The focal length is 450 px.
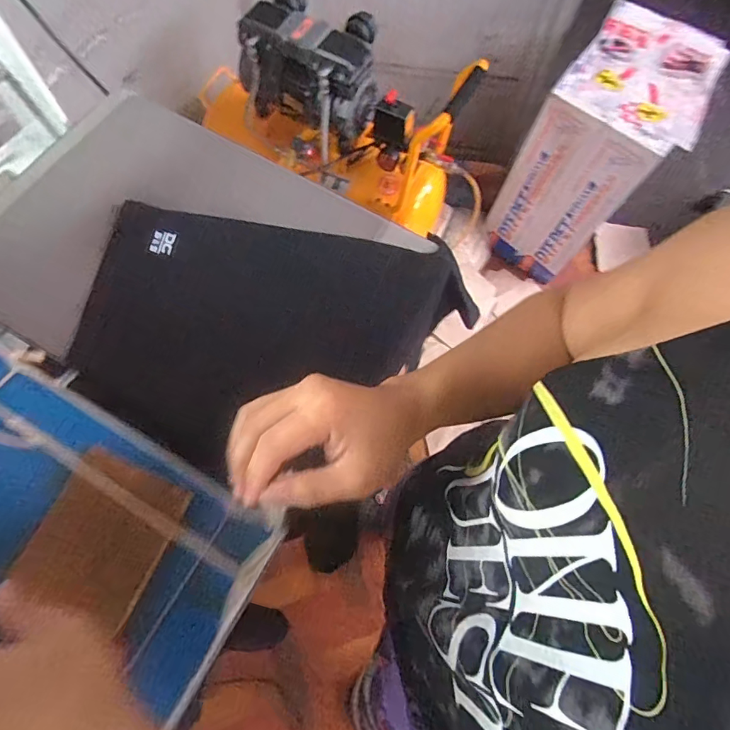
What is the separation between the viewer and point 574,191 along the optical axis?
131.9 cm

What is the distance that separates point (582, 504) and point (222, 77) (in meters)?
1.409

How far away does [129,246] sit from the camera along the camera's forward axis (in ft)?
2.024

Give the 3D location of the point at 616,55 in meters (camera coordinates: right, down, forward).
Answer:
(0.678, -0.832, 1.191)

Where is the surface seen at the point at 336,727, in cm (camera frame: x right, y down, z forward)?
(-7.4, 95.7, 123.6)

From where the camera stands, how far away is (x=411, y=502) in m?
0.512

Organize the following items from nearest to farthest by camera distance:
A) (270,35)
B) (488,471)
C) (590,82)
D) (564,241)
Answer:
(488,471), (270,35), (590,82), (564,241)

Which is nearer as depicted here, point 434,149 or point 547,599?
point 547,599

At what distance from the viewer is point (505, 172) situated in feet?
6.273

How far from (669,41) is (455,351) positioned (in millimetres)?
1407

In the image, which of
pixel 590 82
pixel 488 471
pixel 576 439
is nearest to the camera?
pixel 576 439

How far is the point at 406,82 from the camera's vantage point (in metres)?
1.556

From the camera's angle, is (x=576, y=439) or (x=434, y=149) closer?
(x=576, y=439)

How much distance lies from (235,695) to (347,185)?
1368 mm

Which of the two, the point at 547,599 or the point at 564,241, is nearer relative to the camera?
the point at 547,599

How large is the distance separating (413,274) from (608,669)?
20.30 inches

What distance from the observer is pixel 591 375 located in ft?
0.838

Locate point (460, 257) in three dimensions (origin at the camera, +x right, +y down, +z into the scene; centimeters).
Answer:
(34.7, -38.8, 163.0)

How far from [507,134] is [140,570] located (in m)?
1.875

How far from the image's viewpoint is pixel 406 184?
1117mm

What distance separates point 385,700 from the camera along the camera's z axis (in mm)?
604

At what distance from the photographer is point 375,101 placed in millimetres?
1073

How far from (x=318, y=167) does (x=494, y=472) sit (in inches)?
40.90
